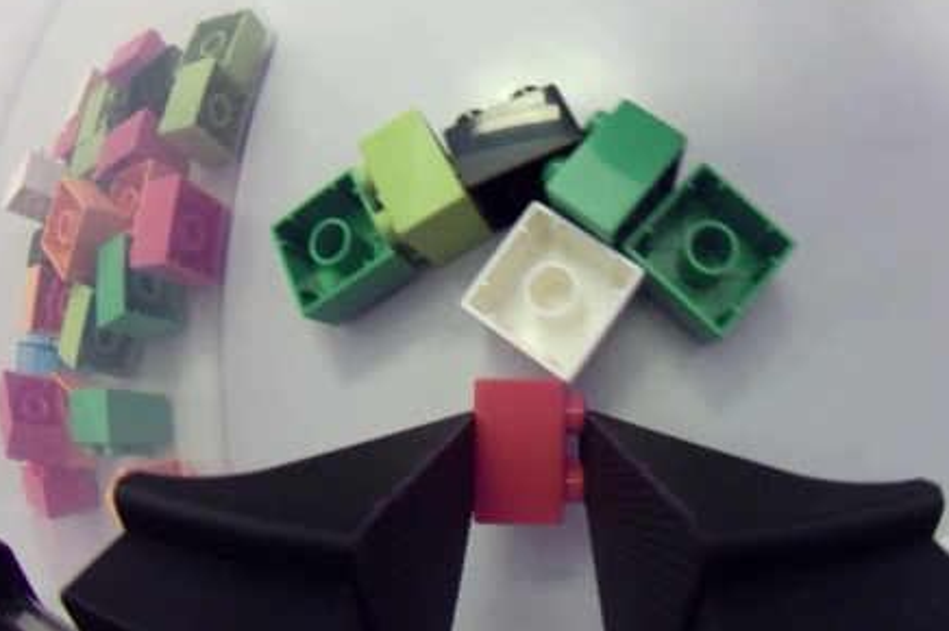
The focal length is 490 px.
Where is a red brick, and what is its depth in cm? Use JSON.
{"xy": [521, 453], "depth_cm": 10.3}
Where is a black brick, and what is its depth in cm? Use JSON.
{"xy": [512, 138], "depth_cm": 11.5}
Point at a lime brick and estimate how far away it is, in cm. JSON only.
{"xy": [423, 183], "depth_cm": 11.6}
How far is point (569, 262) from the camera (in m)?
0.117
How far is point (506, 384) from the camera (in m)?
0.105
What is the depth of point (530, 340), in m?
0.115
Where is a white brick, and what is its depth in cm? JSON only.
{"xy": [549, 288], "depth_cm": 11.6}
